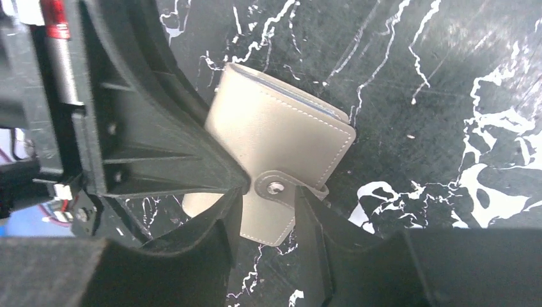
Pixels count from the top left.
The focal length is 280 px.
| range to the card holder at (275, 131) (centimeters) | 15 |
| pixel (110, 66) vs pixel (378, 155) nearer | pixel (110, 66) |
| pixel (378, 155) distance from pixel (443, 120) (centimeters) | 4 |
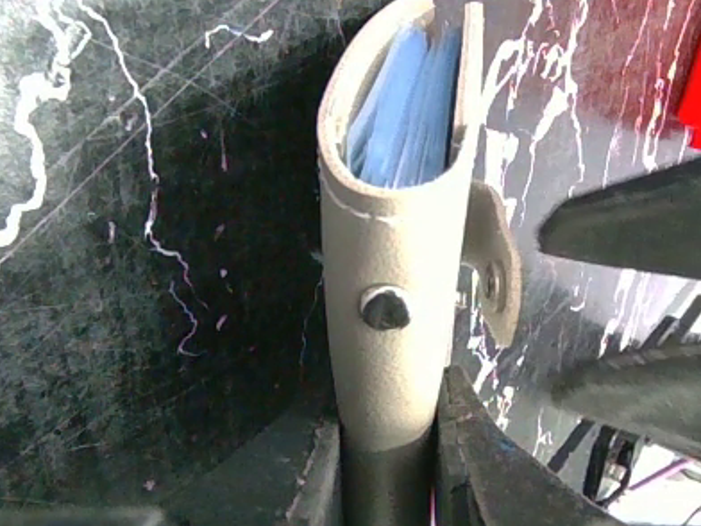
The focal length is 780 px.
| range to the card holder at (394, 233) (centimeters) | 9 |
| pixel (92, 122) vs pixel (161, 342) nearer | pixel (92, 122) |
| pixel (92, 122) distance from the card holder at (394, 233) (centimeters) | 4 |
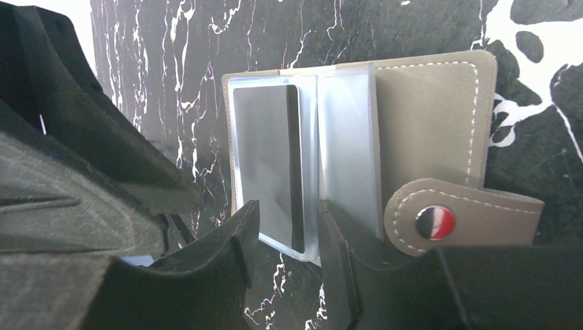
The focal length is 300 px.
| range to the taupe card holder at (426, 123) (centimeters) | 11 |
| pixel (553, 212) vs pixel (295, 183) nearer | pixel (553, 212) |
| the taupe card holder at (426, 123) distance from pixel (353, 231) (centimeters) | 5 |
